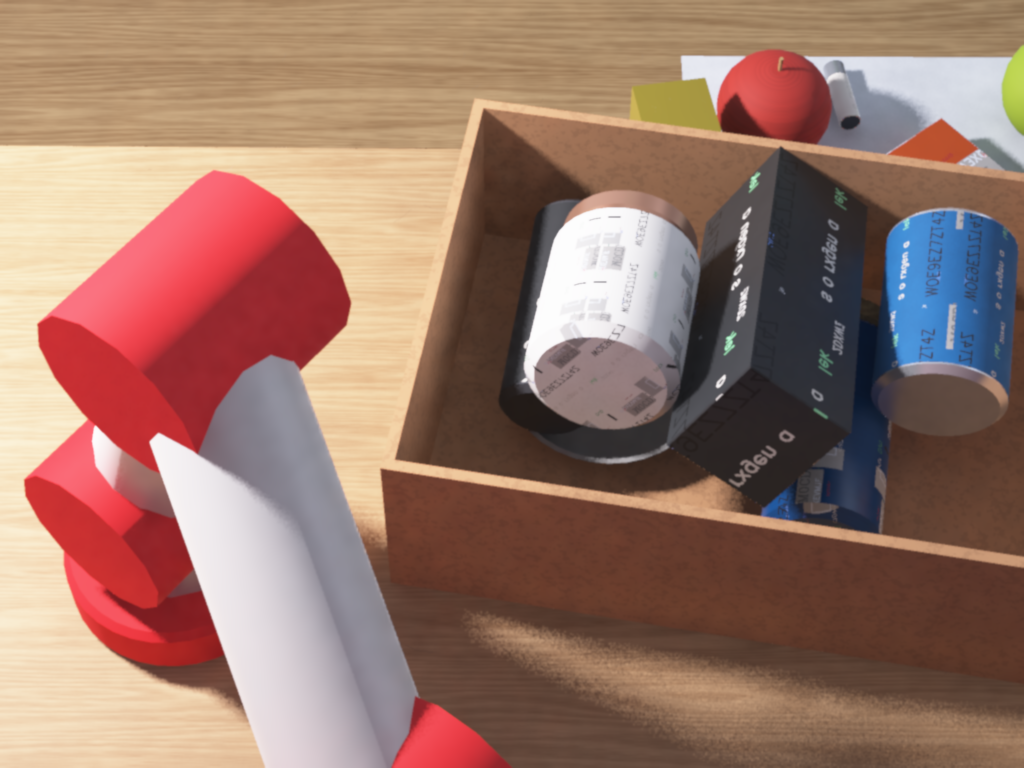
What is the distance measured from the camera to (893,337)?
1.128 m

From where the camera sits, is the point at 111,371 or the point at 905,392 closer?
the point at 111,371

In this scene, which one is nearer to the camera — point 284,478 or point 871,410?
point 284,478

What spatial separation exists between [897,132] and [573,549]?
0.423 m

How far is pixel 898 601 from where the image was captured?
1.078m

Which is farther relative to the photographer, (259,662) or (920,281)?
(920,281)

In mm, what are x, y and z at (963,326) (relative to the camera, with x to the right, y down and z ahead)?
(244, -31, 1114)

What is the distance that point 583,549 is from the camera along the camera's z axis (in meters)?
1.092

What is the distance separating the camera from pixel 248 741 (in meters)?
1.105

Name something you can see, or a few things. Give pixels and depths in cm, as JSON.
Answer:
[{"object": "box", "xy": [773, 330], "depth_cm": 106.1}, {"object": "jar", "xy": [615, 311], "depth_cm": 106.3}]

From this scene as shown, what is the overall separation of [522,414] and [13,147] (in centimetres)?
41.2

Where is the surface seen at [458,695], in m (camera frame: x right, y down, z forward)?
(-0.029, 0.169, 1.121)

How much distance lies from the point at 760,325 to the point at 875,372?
10.9 centimetres

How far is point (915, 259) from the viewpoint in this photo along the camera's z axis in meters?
1.145

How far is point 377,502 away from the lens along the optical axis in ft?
3.906

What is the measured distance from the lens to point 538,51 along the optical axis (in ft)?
7.820

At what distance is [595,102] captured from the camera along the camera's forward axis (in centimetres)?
233.9

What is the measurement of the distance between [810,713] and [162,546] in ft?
1.179
